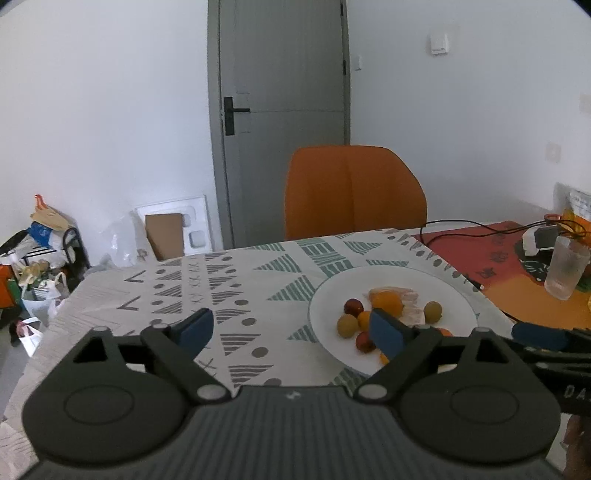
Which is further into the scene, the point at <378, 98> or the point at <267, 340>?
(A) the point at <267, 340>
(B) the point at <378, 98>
B
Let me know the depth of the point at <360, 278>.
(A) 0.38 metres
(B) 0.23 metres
A
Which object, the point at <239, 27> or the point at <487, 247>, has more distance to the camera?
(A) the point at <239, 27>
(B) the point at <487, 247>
A
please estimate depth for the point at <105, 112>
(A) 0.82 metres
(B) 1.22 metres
B
